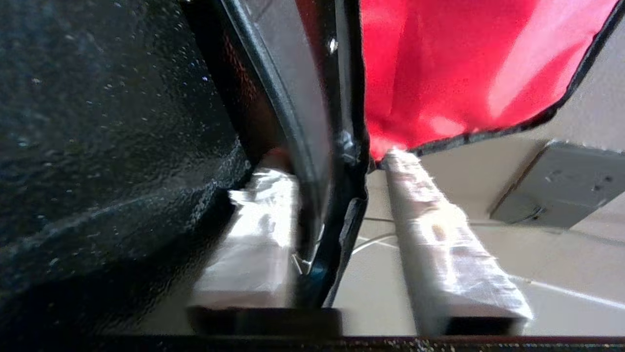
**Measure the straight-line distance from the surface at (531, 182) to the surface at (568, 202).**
51 millimeters

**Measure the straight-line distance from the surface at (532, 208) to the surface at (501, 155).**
112 millimeters

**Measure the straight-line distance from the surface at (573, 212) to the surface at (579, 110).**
179 millimeters

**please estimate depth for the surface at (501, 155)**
405 millimeters

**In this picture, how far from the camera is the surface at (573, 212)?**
411 millimeters

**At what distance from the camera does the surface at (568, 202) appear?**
403 millimeters

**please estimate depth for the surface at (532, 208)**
449 millimeters

